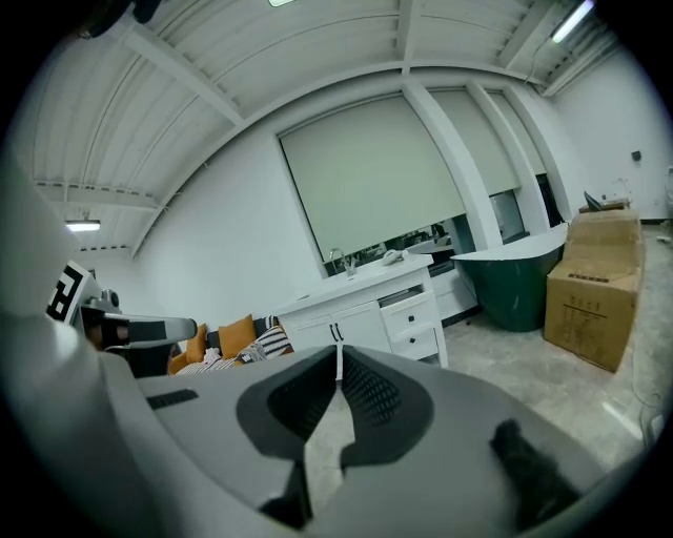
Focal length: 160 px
Tell me if the drawer located at (406,309) is beyond 1000 millimeters from the camera.
no
What's the distance from my viewpoint to the spot at (273,312) in mm?
1000 millimeters
What's the distance to the spot at (222,188) from the camera position in mm?
1566 millimeters
distance from camera to the spot at (456,161) in mm?
1150 millimeters
Please estimate how far the drawer located at (406,309) lies from the spot at (285,264). I need it in mm.
1162 millimeters
Let me check the distance from the spot at (339,324) to the spot at (222,188). I need it in mm.
2035 millimeters
Tell me the distance from the viewpoint to the spot at (285,264). I need it in mm.
1504 millimeters
Could you work out the distance between the spot at (273,312) and the spot at (437,195) in mm?
1803 millimeters
